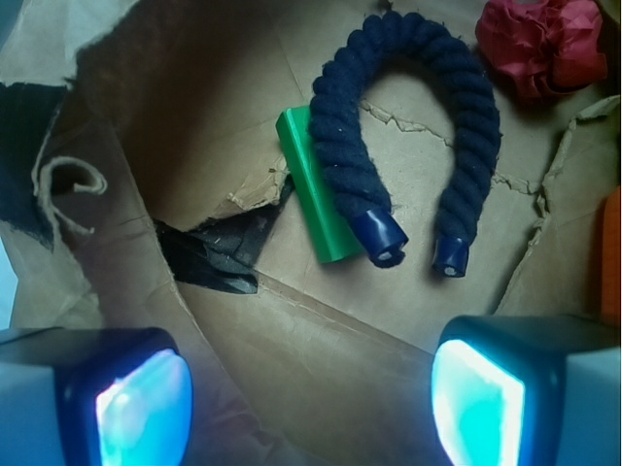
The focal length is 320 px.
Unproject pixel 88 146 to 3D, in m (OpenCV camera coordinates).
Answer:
(-0.092, -0.041, 0.137)

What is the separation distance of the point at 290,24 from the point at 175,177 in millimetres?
94

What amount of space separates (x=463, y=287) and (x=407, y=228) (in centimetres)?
3.5

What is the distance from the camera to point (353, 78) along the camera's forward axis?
117mm

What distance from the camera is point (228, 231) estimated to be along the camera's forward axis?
0.137m

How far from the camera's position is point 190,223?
0.141 metres

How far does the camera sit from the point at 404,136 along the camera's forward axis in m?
0.147

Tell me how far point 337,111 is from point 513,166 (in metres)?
0.096

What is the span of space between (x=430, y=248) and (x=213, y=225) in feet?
0.310

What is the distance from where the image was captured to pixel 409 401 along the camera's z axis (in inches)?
5.24

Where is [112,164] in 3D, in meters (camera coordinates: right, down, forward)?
(-0.082, -0.033, 0.140)

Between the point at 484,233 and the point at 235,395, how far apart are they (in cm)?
13.0

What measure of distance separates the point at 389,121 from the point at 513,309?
0.331 ft

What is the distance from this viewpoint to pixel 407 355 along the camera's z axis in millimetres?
135

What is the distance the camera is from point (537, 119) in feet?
0.483

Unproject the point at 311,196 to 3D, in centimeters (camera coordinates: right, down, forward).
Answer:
(0.6, -1.5, 12.1)

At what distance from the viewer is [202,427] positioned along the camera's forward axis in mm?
131

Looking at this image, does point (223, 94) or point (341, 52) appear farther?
point (223, 94)

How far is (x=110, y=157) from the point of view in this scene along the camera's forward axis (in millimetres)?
141
